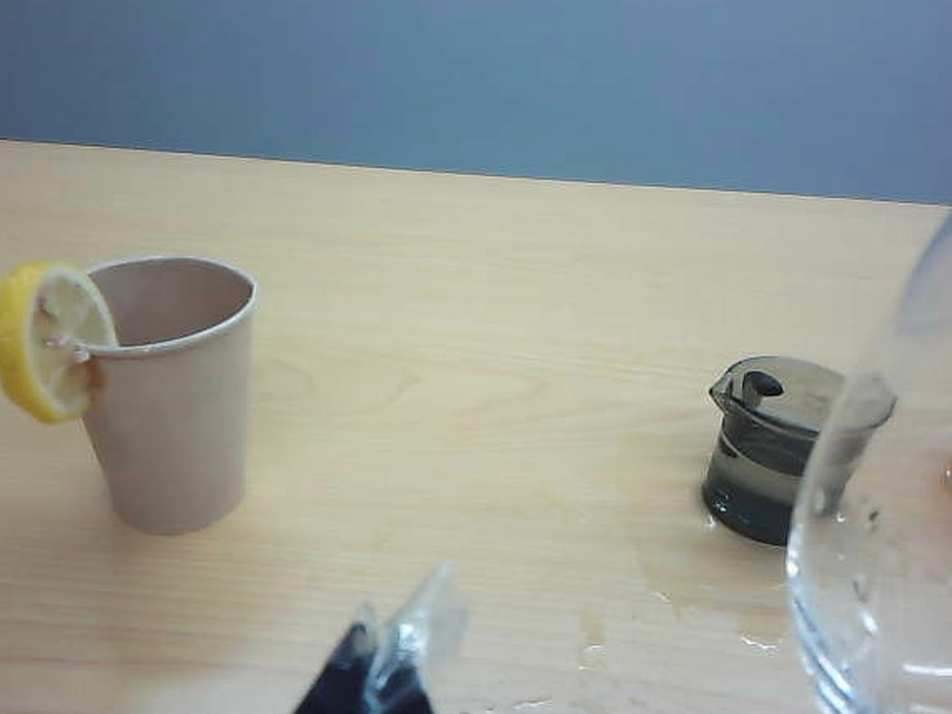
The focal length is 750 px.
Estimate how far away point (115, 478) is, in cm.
29.2
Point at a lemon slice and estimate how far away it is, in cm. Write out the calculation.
Pixel: (50, 310)
Opposite edges: (35, 262), (70, 418)
Apparent size = sqrt((70 - 35)^2 + (418 - 262)^2) = 160 px
True size: about 5.1 cm
Distance = focal length * true size / apparent size = 750 * 5.1 / 160 = 23.9 cm
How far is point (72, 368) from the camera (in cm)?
24.6
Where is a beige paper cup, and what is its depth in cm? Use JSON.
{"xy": [168, 416], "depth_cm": 27.0}
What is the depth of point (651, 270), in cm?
56.1
